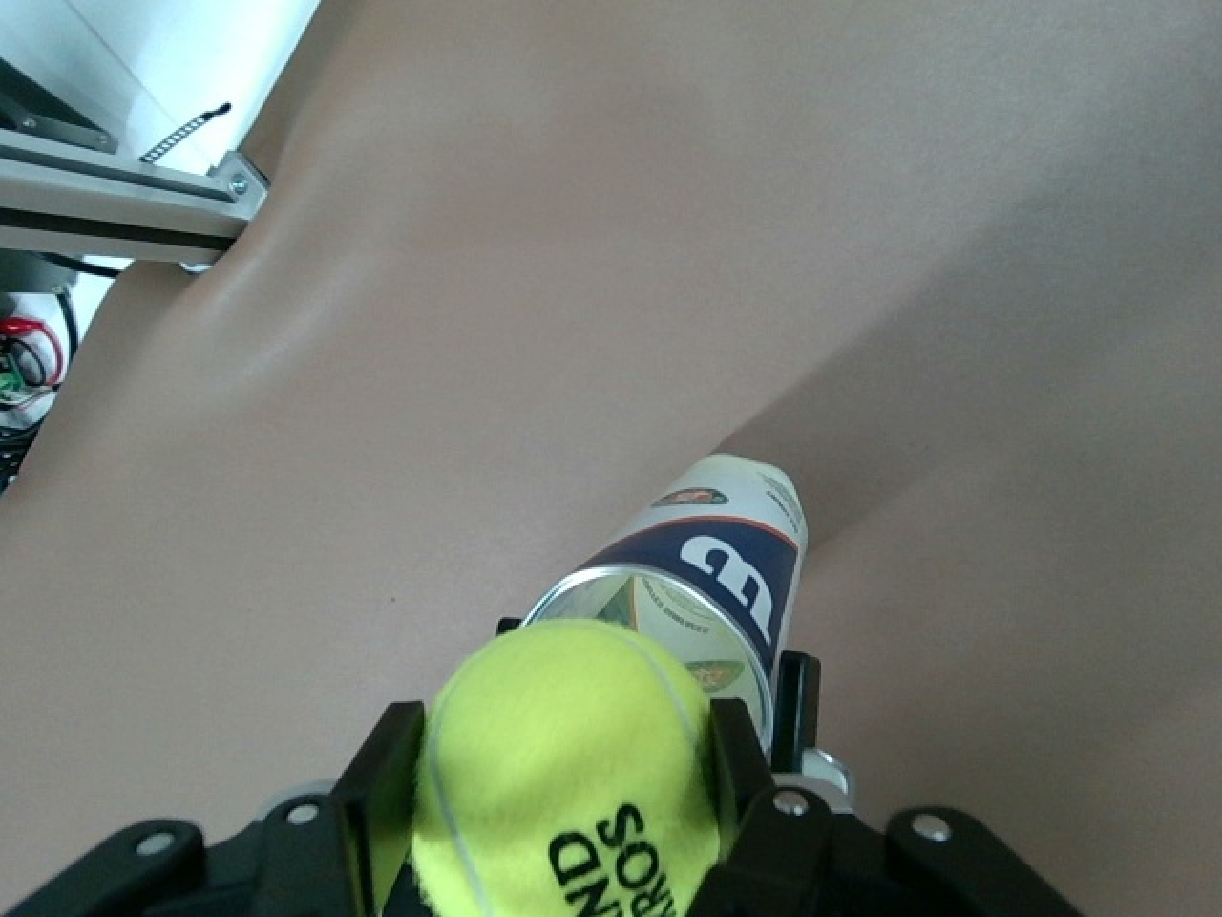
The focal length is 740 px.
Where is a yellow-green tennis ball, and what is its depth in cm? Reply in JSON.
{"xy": [566, 793], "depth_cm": 12.5}
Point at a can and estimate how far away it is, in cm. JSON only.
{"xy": [697, 574], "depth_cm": 19.9}
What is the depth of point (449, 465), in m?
0.445
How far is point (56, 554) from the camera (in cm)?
55.7
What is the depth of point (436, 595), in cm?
46.5
